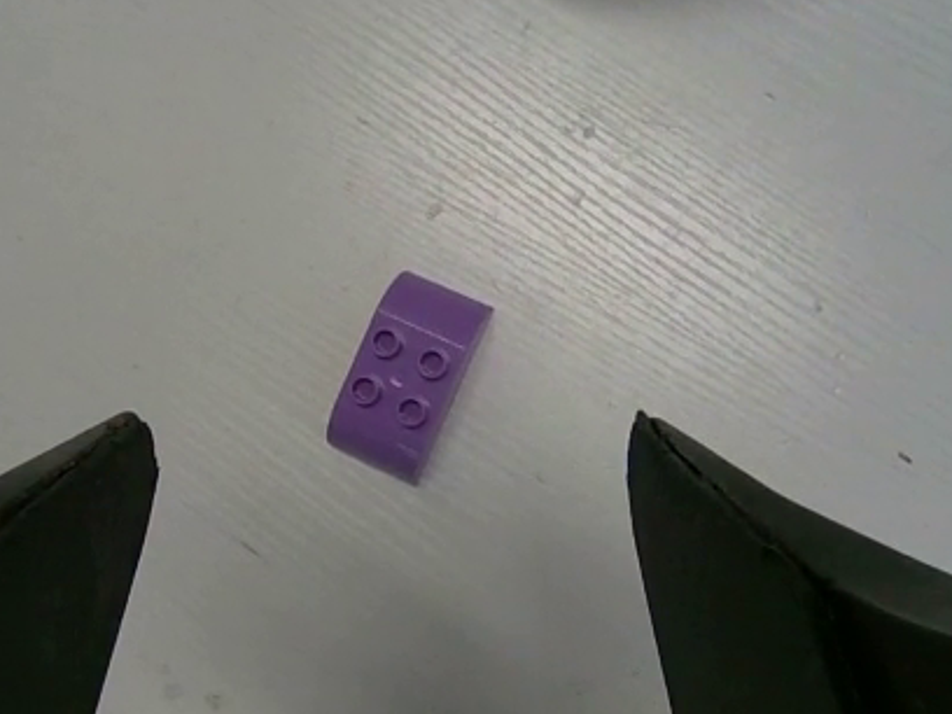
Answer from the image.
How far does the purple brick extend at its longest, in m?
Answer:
I'd put the purple brick at 0.060 m.
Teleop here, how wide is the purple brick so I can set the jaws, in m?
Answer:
Something like 0.033 m.
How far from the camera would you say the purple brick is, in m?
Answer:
That's 0.283 m.
